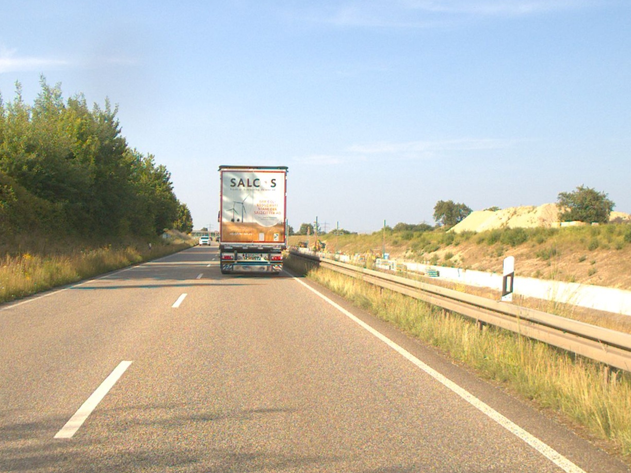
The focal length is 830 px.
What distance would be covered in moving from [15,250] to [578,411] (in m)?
29.9

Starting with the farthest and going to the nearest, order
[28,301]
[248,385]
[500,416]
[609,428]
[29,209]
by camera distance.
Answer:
1. [29,209]
2. [28,301]
3. [248,385]
4. [500,416]
5. [609,428]

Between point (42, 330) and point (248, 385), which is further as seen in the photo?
point (42, 330)

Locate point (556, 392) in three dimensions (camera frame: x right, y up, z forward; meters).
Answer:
(2.26, -1.40, 7.99)

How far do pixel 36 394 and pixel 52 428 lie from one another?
1.54m

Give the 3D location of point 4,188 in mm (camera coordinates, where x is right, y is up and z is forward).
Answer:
(-14876, 2206, 39052)

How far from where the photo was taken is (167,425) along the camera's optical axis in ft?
22.2

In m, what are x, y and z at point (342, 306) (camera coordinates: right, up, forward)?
(0.61, -1.51, 18.93)

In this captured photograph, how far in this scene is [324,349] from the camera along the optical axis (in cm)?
1154

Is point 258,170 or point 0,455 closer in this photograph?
point 0,455

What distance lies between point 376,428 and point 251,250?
27.3 meters

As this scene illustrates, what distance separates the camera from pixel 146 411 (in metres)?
7.30

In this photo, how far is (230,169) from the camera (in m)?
30.7

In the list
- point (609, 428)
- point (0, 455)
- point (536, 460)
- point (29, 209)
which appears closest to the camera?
point (0, 455)

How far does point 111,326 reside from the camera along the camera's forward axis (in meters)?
14.1

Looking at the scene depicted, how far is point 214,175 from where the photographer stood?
101 ft

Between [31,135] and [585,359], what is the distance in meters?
42.2

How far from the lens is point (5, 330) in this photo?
13464 millimetres

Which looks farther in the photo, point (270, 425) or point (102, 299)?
point (102, 299)

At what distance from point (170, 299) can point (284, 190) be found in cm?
1365

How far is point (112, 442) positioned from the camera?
618cm

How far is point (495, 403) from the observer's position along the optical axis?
317 inches

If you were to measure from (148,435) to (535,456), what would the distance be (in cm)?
288
